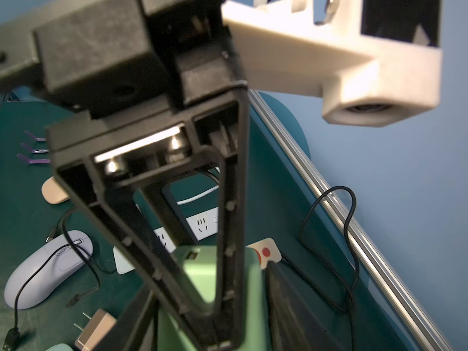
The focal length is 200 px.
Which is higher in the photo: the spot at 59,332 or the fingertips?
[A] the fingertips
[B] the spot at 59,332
A
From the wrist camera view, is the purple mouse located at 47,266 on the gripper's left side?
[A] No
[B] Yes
B
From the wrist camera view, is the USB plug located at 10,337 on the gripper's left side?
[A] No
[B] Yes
B
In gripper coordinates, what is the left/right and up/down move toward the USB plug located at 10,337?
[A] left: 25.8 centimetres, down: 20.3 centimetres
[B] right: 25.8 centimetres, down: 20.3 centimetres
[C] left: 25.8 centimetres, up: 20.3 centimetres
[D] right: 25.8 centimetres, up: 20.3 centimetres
A
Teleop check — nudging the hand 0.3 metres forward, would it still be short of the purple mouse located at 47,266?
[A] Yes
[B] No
B
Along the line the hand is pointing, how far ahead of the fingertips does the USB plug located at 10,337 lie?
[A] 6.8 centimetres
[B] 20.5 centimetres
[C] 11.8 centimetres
A
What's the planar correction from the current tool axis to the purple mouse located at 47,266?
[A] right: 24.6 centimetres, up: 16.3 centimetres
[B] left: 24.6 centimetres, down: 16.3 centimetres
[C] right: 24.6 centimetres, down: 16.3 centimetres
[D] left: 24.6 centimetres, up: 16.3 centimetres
B
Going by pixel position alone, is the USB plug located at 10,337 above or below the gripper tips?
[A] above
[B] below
B
